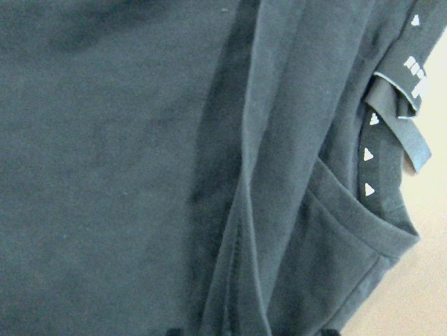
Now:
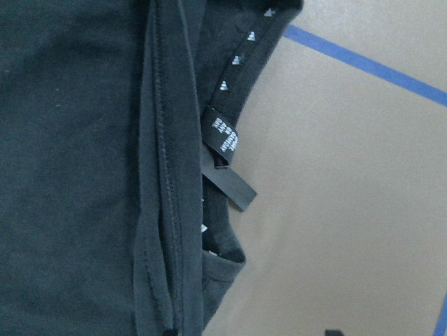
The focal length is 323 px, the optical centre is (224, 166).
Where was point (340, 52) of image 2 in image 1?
out of view
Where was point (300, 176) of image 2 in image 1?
out of view
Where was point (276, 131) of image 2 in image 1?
out of view
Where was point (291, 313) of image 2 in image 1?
out of view
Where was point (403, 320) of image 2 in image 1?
out of view
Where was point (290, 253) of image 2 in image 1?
out of view
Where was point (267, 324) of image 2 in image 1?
out of view
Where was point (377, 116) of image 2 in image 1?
out of view
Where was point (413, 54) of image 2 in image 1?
out of view
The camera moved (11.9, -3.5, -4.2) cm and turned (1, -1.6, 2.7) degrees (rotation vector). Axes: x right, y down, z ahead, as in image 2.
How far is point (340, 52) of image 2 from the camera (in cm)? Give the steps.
In image 1: out of view, so can't triangulate
Depth ≈ 23.7 cm
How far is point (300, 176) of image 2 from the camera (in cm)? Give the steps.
In image 1: out of view, so can't triangulate
Depth ≈ 23.4 cm
